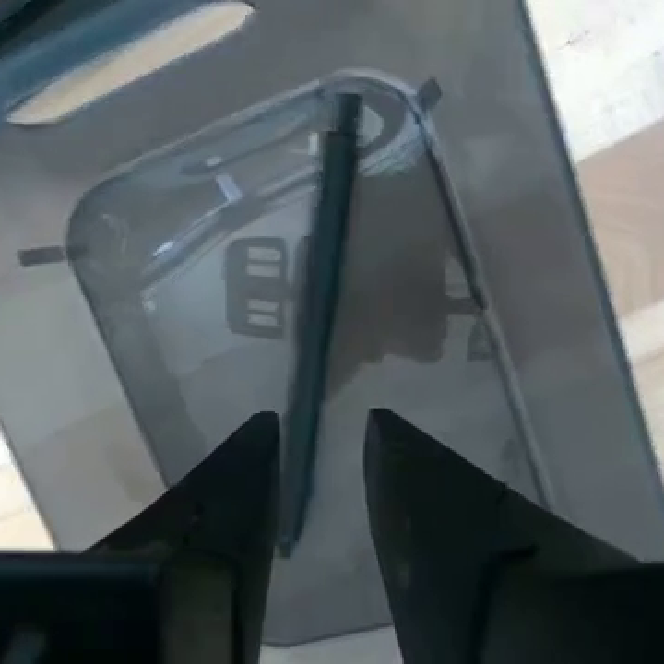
**Lining up with the clipped pen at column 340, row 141 — what's the left/right and up/down move for the gripper (cm)?**
Right 1.2 centimetres, up 5.0 centimetres.

**What is the projected distance from the fingertips to the clipped pen along the approach direction (cm)?**
8.9 centimetres.

